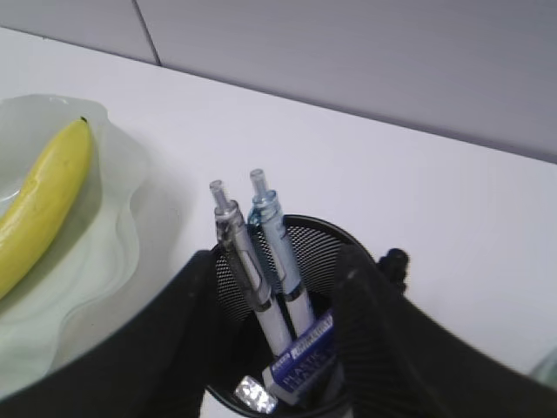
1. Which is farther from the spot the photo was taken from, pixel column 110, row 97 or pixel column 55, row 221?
pixel column 110, row 97
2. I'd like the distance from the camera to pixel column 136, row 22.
roughly 0.370 m
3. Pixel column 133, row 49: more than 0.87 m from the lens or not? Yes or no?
no
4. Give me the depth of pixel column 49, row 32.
roughly 0.431 m
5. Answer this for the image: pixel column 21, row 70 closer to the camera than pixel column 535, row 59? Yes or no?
no
